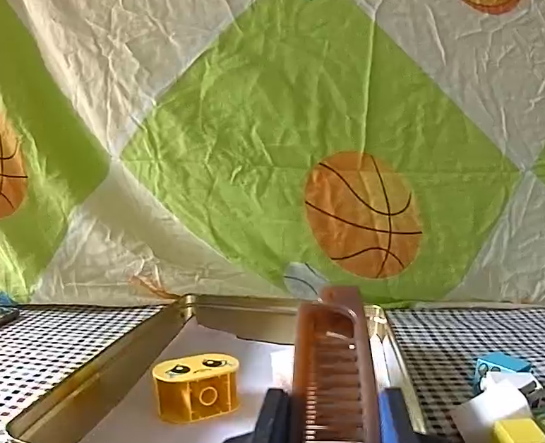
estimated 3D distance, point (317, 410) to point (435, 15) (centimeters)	57.2
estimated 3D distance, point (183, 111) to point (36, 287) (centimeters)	29.8
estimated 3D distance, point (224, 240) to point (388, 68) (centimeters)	30.4
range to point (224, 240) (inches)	21.4
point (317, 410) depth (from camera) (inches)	4.3
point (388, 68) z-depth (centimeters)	52.1
